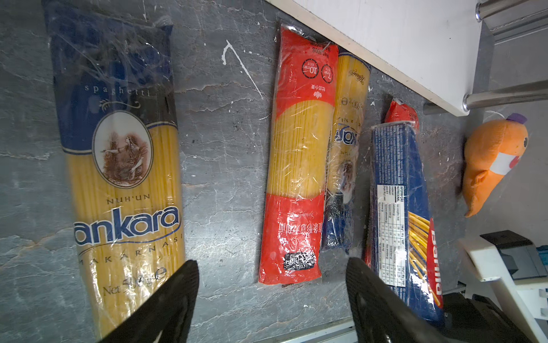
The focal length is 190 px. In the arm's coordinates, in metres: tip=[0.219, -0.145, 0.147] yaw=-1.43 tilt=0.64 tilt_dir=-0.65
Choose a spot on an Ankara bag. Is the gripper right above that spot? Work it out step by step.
Ankara bag: at (124, 177)
Where the gripper would land: (213, 208)
Gap right in the image: about -0.075 m
Gap up in the image: about 0.038 m
Image right, in the arm's axes = (cos(yaw), sin(yaw)) = (cos(-1.43), sin(-1.43)) = (0.140, -0.990)
Image up, in the arm's axes = (-sin(yaw), cos(yaw)) = (0.990, 0.140)
Move = gap right * image right + gap up * image up = -0.075 * (0.140, -0.990) + 0.038 * (0.990, 0.140) = (0.027, 0.080) m
Target = tip + move = (0.219, -0.145) + (0.027, 0.080) = (0.246, -0.065) m
Distance to move = sqrt(0.027^2 + 0.080^2) = 0.084 m
Lined up (within 0.02 m)? 0.084 >= 0.02, so no
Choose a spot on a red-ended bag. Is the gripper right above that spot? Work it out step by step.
Red-ended bag: at (296, 163)
Where the gripper would land: (213, 208)
Gap right in the image: about 0.088 m
Gap up in the image: about 0.046 m
Image right, in the arm's axes = (cos(yaw), sin(yaw)) = (cos(-1.43), sin(-1.43)) = (0.140, -0.990)
Image up, in the arm's axes = (-sin(yaw), cos(yaw)) = (0.990, 0.140)
Move = gap right * image right + gap up * image up = 0.088 * (0.140, -0.990) + 0.046 * (0.990, 0.140) = (0.058, -0.081) m
Target = tip + move = (0.219, -0.145) + (0.058, -0.081) = (0.277, -0.226) m
Distance to move = sqrt(0.058^2 + (-0.081)^2) = 0.100 m
Lined up (within 0.02 m)? 0.100 >= 0.02, so no
